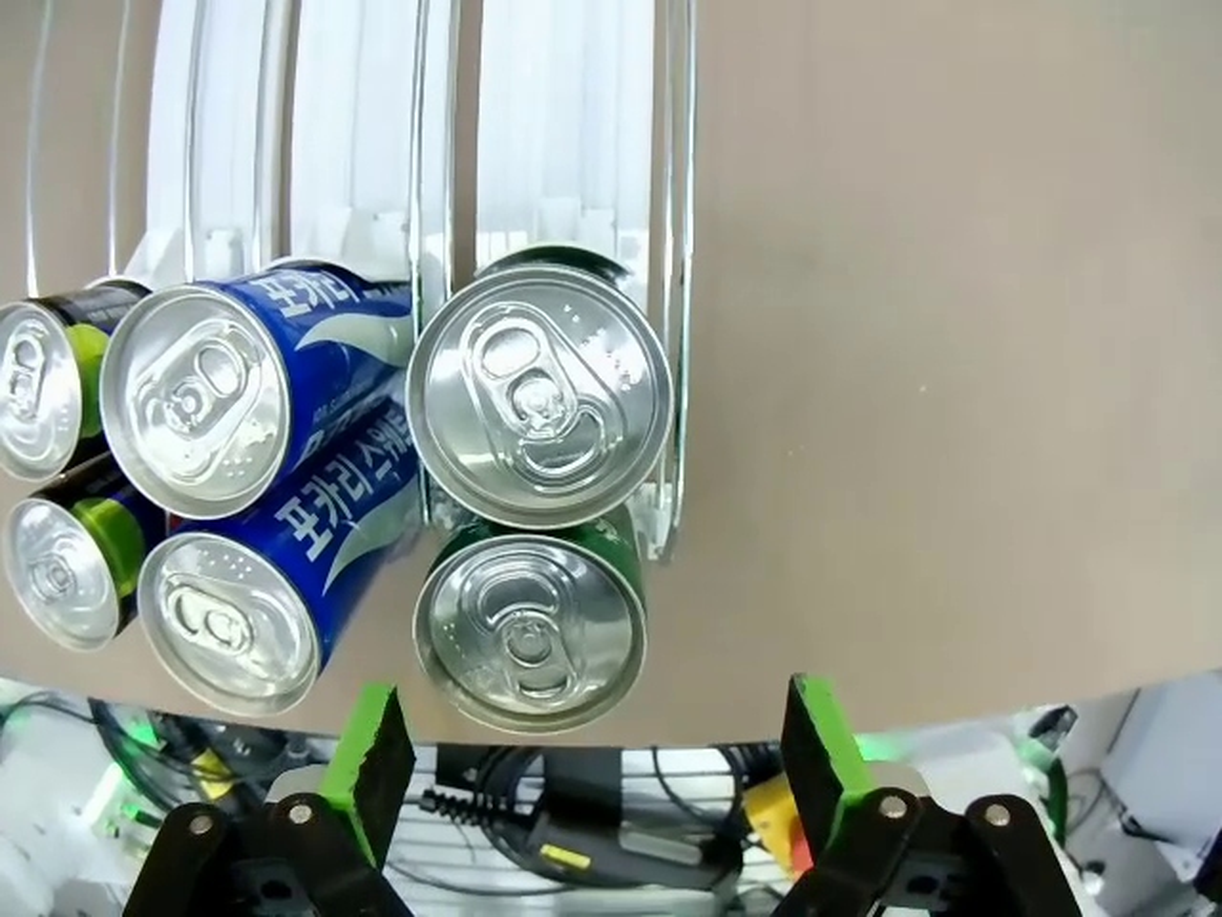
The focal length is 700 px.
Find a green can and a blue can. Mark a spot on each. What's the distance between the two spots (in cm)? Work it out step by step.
Green can: at (527, 616), depth ≈ 14.4 cm
Blue can: at (235, 377), depth ≈ 12.8 cm
Difference in the image plane ≈ 7.8 cm
Depth difference = 14.4 - 12.8 = 1.6 cm
Straight-line distance = √(difference in the image plane² + depth difference²) = √(7.8² + 1.6²) = 8.0 cm
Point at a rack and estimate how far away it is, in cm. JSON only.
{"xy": [329, 167], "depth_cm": 23.4}
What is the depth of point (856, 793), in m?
0.096
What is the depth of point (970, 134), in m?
0.241
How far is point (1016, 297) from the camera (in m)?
0.264
